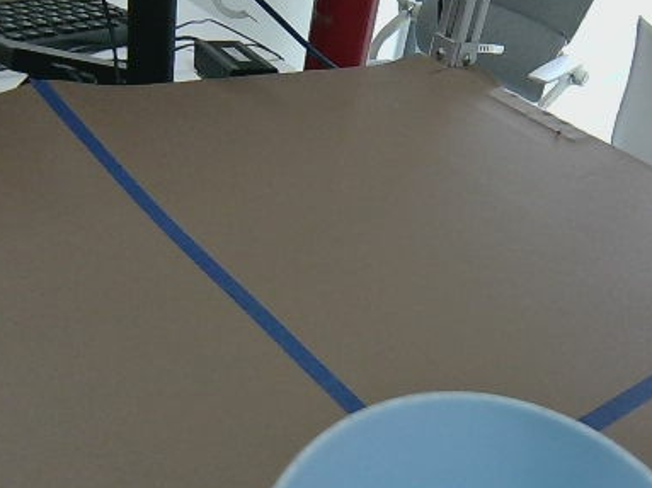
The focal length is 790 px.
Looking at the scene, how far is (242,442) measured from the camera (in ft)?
0.984

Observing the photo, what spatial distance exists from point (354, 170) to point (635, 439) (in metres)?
0.256

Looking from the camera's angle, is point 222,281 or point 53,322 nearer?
point 53,322

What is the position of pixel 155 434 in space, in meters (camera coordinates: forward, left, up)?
(0.297, 0.064, -0.072)

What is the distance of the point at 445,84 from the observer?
0.699 metres

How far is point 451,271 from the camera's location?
0.432m

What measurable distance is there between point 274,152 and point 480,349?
213mm

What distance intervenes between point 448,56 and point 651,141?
87.1 cm

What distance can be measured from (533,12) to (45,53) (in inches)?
57.26

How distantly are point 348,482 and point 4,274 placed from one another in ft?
0.831

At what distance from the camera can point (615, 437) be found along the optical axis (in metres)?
0.335

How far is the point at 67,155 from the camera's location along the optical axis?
1.545 ft

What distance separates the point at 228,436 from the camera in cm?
30.2

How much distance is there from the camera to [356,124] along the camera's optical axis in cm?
58.4

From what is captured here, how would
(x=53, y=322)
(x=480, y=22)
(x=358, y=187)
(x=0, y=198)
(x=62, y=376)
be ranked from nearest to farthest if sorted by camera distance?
1. (x=62, y=376)
2. (x=53, y=322)
3. (x=0, y=198)
4. (x=358, y=187)
5. (x=480, y=22)

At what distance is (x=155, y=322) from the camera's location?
1.161ft

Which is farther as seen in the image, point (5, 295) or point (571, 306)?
point (571, 306)

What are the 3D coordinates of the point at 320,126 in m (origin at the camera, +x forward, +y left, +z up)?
(0.570, 0.003, 0.084)

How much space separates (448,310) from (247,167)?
17.0cm

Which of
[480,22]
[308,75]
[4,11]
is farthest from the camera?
[4,11]

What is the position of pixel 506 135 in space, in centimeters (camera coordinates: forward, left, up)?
(62.2, -14.4, 8.7)

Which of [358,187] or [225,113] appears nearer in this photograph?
[358,187]

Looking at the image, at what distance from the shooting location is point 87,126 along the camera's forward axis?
19.97 inches
